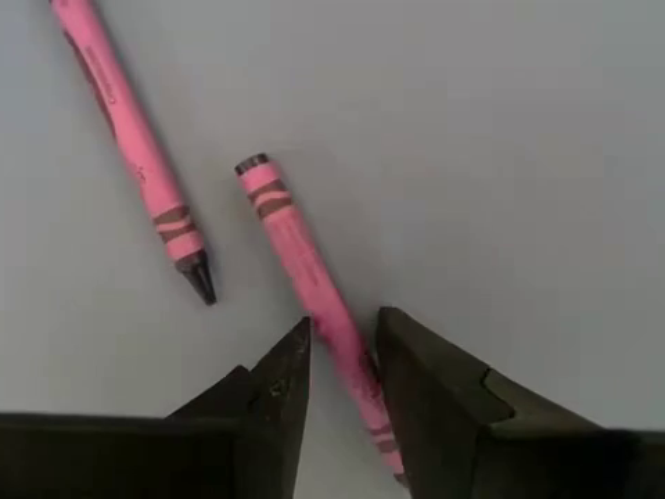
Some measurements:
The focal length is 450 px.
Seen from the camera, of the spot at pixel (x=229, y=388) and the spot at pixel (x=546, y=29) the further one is the spot at pixel (x=546, y=29).
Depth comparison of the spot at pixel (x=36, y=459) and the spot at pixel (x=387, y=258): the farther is the spot at pixel (x=387, y=258).
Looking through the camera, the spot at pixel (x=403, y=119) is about 10.0cm away.
